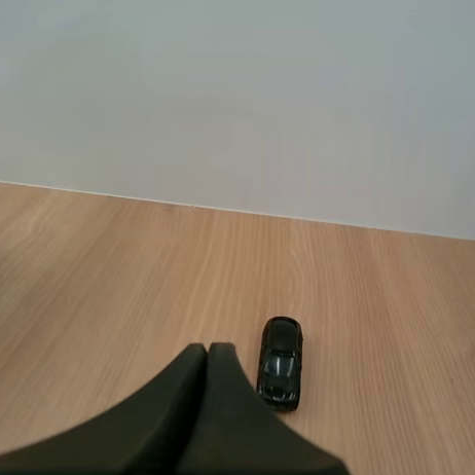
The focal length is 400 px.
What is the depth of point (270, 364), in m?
0.246
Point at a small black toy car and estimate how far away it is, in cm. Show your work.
Location: (281, 362)
Opposite edges: (259, 363), (301, 365)
Size in pixels = sqrt((301 - 259)^2 + (365 - 363)^2) = 42 px
Real size ≈ 2.7 cm
Depth = focal length * real size / size in pixels = 400 * 2.7 / 42 = 25.7 cm
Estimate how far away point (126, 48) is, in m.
0.344
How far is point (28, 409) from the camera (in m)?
0.231
